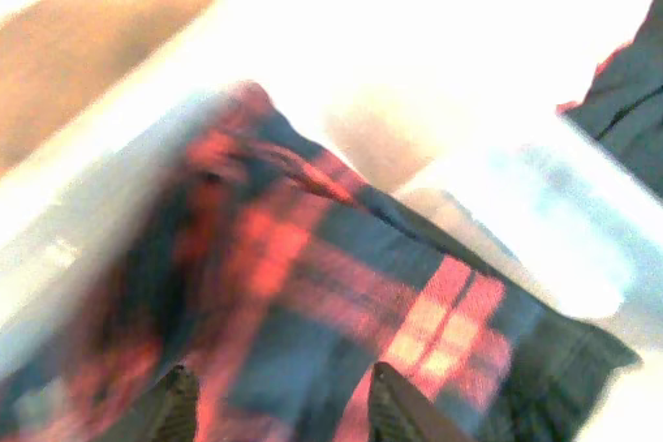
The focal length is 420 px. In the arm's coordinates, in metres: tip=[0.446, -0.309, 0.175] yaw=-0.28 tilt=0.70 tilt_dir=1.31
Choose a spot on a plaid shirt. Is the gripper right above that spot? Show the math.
Plaid shirt: pixel (285, 282)
Going straight down, the gripper lands at: (271, 365)
Error right in the image ≈ 0.005 m
Error up in the image ≈ 0.033 m
Image right, in the arm's axes = (cos(yaw), sin(yaw)) = (cos(-0.28), sin(-0.28)) = (0.961, -0.276)
Image up, in the arm's axes = (-sin(yaw), cos(yaw)) = (0.276, 0.961)
Move = error right * image right + error up * image up = 0.005 * (0.961, -0.276) + 0.033 * (0.276, 0.961) = (0.014, 0.030) m
Goal = tip + move = (0.446, -0.309) + (0.014, 0.030) = (0.460, -0.279) m
Distance to move = sqrt(0.014^2 + 0.030^2) = 0.033 m
Lined up (within 0.02 m)? 0.033 >= 0.02, so no
